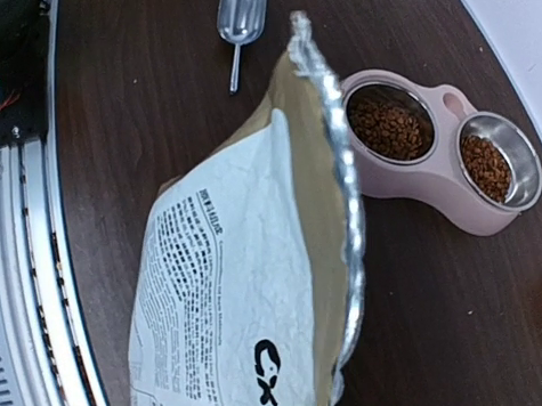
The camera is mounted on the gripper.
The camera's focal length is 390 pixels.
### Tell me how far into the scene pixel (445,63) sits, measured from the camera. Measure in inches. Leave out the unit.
21.5

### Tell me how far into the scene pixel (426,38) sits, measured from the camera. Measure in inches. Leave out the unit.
21.9

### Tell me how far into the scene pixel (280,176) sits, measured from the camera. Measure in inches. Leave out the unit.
5.0

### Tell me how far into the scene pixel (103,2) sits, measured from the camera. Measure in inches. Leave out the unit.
18.5

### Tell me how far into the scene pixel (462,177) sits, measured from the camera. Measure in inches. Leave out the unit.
16.0

